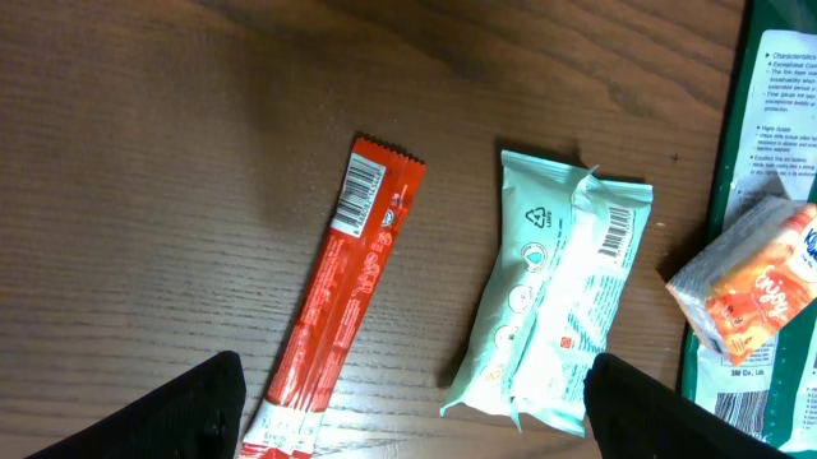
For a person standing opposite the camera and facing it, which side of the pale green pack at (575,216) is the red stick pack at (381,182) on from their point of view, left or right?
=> Right
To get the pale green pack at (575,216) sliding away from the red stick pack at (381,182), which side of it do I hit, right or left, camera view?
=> Left
